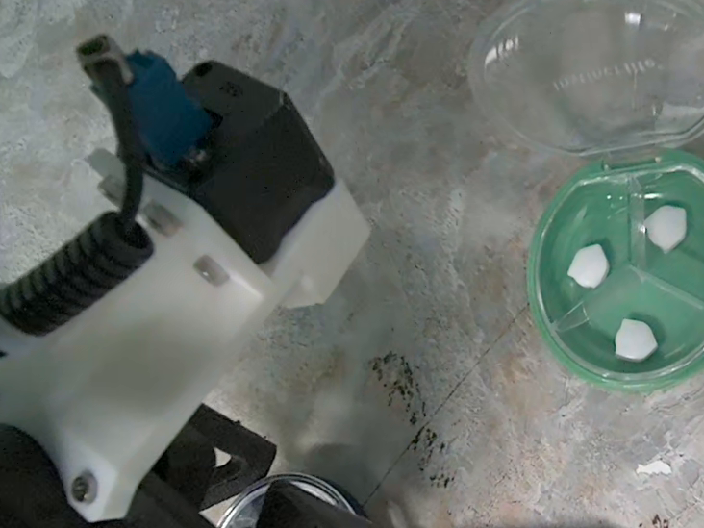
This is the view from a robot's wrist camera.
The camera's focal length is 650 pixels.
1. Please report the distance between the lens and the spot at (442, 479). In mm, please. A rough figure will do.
Somewhere near 234mm.
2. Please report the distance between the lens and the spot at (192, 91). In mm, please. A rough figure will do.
Somewhere near 180mm.
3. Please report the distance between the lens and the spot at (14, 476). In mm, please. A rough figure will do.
Somewhere near 153mm.
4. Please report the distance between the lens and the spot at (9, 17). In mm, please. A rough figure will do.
Somewhere near 451mm.
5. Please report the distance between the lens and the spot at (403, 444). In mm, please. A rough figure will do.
Somewhere near 248mm.
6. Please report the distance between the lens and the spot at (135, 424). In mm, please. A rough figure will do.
Somewhere near 160mm.
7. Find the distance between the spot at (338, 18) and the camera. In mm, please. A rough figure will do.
Its depth is about 312mm.
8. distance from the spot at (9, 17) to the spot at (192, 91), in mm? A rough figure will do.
314mm
